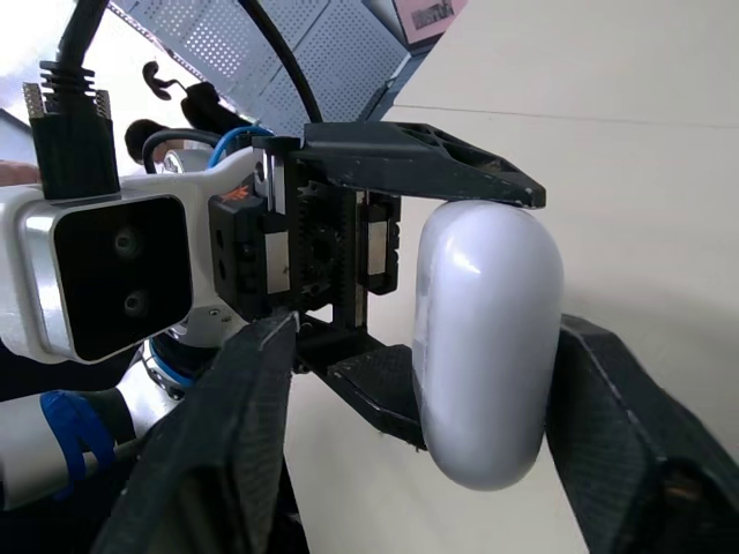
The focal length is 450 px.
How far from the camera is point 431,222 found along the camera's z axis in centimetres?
8.4

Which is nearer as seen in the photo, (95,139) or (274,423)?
(274,423)

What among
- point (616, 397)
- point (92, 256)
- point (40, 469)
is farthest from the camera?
point (40, 469)

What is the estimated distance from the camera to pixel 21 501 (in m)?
0.289

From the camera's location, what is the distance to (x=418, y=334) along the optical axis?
8.5cm

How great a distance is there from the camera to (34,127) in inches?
4.59

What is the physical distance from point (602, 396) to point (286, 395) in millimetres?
54

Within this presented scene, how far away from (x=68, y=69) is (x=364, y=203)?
8.8 cm

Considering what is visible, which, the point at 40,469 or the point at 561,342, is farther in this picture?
the point at 40,469

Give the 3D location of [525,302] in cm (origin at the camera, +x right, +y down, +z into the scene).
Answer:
(2.4, 0.4, 6.9)

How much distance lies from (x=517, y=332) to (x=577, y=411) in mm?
18

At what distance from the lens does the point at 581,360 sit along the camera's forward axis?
7.2 cm

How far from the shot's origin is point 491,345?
0.070 meters

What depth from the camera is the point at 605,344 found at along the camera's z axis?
0.074 metres

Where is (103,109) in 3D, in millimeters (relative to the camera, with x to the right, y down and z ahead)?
(-74, -46, 124)

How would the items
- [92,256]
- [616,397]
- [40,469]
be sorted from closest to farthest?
1. [616,397]
2. [92,256]
3. [40,469]

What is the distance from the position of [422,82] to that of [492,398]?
69.3cm

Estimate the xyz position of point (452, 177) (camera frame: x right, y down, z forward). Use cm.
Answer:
(1.5, -1.9, 8.5)

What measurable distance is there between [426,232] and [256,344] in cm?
3.6

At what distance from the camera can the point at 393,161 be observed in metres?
0.096

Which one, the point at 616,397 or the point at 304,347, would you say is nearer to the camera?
the point at 616,397

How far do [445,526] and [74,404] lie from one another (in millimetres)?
255

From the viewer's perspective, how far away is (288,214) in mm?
135
